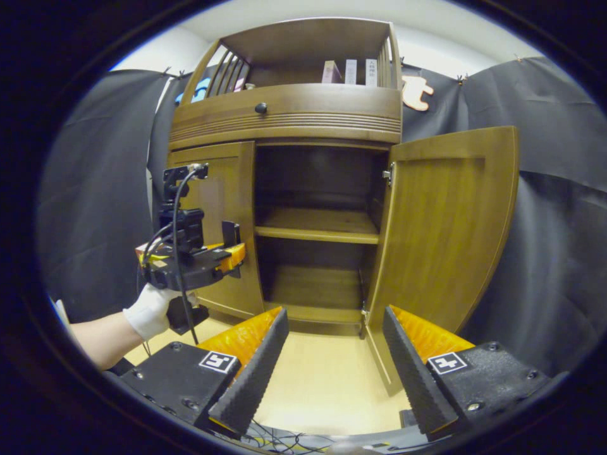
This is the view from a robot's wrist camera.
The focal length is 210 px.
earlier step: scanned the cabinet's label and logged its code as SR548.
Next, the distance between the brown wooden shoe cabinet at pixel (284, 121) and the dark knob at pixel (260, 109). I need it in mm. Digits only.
63
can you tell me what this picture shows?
a gripper's jaws face a brown wooden cabinet with its right door open, while a white-gloved hand holds another gripper device on the left.
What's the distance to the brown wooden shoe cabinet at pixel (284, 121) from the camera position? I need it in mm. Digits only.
361
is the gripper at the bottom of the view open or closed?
it's open
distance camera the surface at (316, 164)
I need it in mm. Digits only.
695
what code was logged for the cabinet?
SR548
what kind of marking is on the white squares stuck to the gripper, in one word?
numbers
